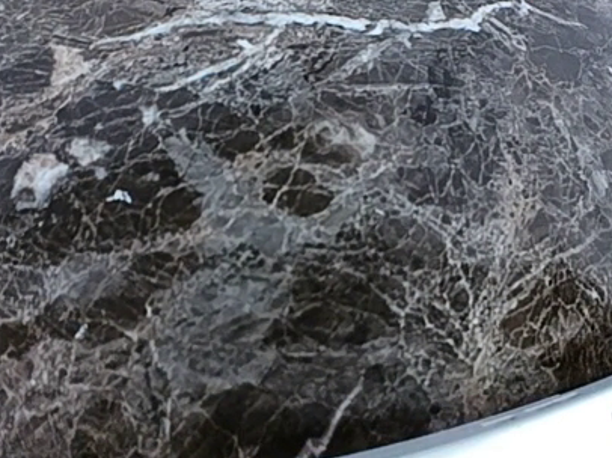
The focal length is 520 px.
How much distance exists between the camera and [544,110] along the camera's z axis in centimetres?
19.1

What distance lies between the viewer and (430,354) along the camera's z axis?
13.9 centimetres

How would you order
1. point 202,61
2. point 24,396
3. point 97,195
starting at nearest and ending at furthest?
point 24,396, point 97,195, point 202,61

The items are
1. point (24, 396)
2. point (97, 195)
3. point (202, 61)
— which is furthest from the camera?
point (202, 61)

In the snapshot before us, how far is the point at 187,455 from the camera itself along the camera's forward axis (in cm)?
11.1

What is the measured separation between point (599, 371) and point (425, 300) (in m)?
0.077

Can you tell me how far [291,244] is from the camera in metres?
0.137

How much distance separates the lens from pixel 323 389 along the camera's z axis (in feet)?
0.415

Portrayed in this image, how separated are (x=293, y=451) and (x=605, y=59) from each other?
0.773 ft

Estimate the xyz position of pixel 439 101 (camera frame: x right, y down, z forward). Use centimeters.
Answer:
(4.6, -4.4, 17.2)

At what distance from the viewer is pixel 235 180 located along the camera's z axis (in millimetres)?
138

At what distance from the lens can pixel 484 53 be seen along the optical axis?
0.623 feet

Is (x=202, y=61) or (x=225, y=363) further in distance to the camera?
(x=202, y=61)

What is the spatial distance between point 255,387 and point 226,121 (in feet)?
0.239

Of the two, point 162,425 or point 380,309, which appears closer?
point 162,425

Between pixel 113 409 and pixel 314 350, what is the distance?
52 millimetres

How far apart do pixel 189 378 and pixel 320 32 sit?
0.116m

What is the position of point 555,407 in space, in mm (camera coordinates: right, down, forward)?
(65, 46, 118)

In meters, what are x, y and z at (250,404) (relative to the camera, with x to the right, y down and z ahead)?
(-0.013, 0.042, 0.120)

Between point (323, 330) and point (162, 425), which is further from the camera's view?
point (323, 330)

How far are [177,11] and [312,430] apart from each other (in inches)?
5.07

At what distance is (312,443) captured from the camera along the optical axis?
121 millimetres

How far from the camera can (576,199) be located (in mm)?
180
